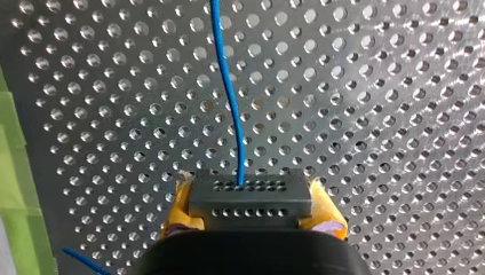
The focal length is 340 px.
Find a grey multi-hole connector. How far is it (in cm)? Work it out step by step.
Location: (264, 204)
Edges: (189, 200), (310, 199)
Size in the image = √((310 − 189)² + (200 − 199)²) = 121 px
Actual size ≈ 4.1 cm
Distance = focal length × actual size / size in the image = 340 × 4.1 / 121 = 11.5 cm
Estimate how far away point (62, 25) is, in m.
0.250
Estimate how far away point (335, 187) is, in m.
0.296
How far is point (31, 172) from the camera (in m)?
0.298
